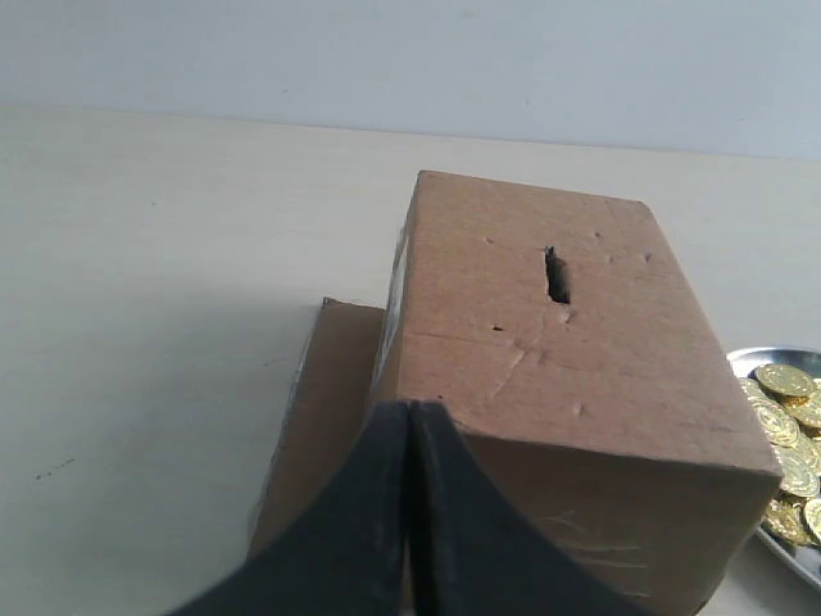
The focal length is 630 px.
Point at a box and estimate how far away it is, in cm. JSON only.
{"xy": [565, 372], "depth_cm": 23.8}
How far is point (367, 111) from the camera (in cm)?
67.6
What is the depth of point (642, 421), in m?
0.22
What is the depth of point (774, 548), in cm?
29.5
